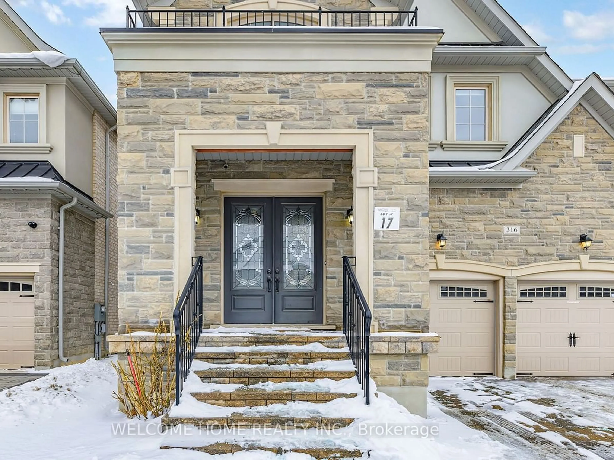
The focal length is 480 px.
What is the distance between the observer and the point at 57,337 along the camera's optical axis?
848 cm

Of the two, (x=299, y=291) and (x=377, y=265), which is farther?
(x=299, y=291)

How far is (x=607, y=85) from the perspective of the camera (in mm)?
11010

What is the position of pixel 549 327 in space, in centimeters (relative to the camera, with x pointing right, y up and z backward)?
(444, -179, -914)

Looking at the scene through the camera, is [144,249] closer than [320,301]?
Yes

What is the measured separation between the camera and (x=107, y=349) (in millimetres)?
10585

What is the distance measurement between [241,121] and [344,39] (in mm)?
1587

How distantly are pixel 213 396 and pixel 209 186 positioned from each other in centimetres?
368

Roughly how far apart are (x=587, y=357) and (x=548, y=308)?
1119 mm

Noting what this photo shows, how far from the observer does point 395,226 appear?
5.90 meters

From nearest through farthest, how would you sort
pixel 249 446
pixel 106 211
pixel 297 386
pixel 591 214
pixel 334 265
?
pixel 249 446 → pixel 297 386 → pixel 334 265 → pixel 591 214 → pixel 106 211

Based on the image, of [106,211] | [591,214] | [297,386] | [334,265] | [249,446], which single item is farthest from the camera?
[106,211]

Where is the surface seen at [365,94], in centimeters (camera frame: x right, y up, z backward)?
(71, 167, -596)

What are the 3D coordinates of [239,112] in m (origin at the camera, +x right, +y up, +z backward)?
(-0.84, 1.45, -5.86)

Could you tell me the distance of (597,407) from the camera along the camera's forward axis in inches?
265

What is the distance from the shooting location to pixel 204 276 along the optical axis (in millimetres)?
7435

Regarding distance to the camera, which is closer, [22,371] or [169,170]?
[169,170]

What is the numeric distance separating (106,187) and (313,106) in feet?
23.4

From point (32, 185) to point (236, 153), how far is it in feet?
13.6

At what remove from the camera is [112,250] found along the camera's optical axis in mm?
11461

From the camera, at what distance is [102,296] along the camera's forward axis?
1081cm

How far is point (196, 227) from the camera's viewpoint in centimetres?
747

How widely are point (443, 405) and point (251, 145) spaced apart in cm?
425
